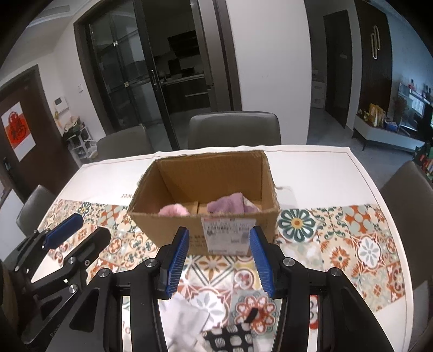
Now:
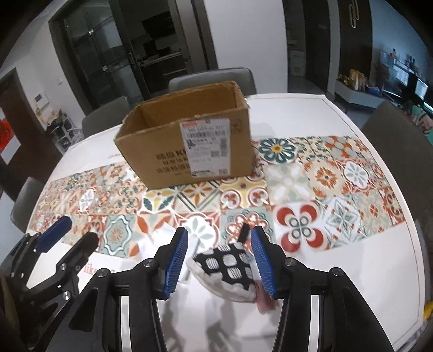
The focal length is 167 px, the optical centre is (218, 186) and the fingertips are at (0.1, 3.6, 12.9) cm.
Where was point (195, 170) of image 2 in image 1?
[212, 249]
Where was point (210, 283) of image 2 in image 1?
out of view
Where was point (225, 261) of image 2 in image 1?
[232, 341]
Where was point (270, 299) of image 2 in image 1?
out of view
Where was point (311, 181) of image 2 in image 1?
[325, 264]
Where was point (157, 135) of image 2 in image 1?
[175, 221]
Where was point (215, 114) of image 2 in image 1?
[241, 215]
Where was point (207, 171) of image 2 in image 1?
[224, 251]
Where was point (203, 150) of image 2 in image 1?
[223, 238]
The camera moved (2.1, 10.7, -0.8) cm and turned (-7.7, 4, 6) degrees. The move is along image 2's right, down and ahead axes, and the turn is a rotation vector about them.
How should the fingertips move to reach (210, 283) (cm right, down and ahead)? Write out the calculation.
Match in image 1: out of view, so can't triangulate
Depth ≈ 18.9 cm
Right of the camera ≈ -1.1 cm
Down from the camera ≈ 12.5 cm
From the fingertips = (right, down, depth) - fingertips = (-1.1, 12.5, 18.9) - (0.1, 3.6, 12.9) = (-1.2, 8.9, 6.0) cm
Is that point where the fingertips would close? no
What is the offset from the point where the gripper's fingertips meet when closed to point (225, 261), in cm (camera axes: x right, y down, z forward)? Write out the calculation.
Match in image 1: (232, 341)
Lens distortion: too large to triangulate
Depth ≈ 21.1 cm
Right of the camera ≈ 0.9 cm
Down from the camera ≈ 10.1 cm
From the fingertips = (right, down, depth) - fingertips = (0.9, 10.1, 21.1) - (0.1, 3.6, 12.9) = (0.8, 6.5, 8.2) cm
Is that point where the fingertips would close? no
